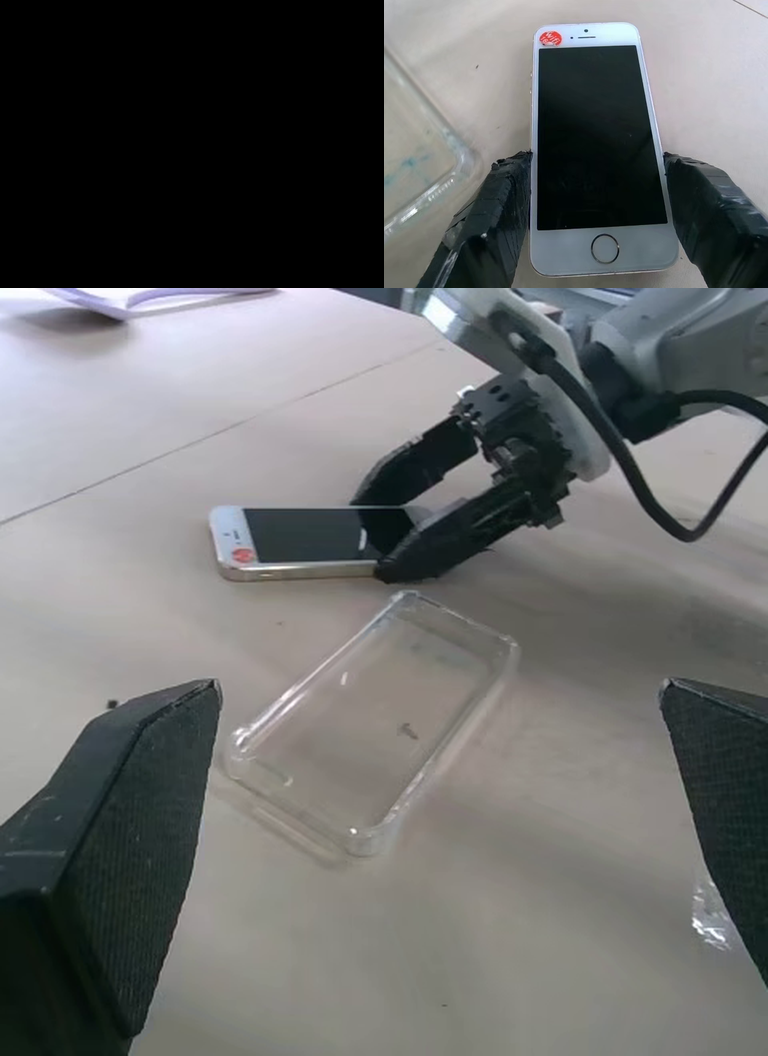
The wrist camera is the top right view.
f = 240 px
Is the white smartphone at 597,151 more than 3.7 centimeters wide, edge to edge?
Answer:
yes
